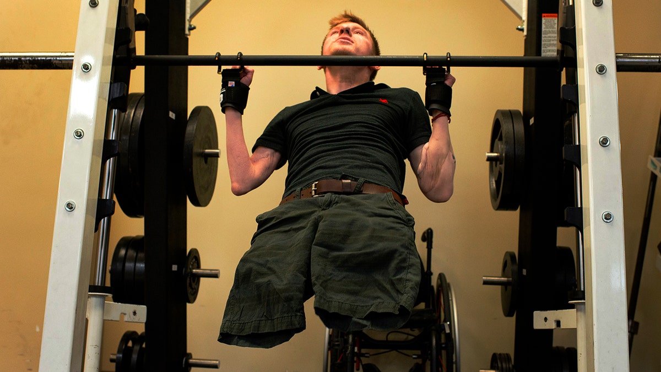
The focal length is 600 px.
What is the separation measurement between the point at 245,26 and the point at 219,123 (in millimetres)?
636

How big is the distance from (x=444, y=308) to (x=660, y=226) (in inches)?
49.2

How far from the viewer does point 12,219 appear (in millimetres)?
3373

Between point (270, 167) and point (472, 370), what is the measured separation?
198 centimetres

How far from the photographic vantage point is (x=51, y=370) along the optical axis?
1424 mm

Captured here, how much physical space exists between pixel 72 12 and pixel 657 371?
3.84 metres

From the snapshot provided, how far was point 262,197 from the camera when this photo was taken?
3.66 meters

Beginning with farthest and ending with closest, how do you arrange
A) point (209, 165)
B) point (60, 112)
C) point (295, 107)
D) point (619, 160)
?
point (60, 112), point (209, 165), point (295, 107), point (619, 160)

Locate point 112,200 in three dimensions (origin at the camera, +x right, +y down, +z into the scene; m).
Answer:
(-0.60, 0.04, 1.65)

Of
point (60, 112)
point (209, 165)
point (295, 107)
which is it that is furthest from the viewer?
point (60, 112)

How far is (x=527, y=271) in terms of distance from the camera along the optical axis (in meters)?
2.36

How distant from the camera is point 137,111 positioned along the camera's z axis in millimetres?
2418

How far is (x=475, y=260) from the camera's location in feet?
11.6

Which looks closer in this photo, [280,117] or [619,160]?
[619,160]

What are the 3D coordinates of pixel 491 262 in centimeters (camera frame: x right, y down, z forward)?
(95, 46, 354)

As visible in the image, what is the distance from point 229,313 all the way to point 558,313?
895mm

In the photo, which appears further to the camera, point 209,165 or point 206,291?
point 206,291

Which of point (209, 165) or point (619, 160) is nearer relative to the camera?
point (619, 160)

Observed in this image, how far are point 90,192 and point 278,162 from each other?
86 cm

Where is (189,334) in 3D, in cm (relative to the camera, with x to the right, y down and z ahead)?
(-86, 91, 363)

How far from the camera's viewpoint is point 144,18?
6.40 ft

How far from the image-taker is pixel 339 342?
300 centimetres

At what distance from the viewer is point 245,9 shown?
3771mm
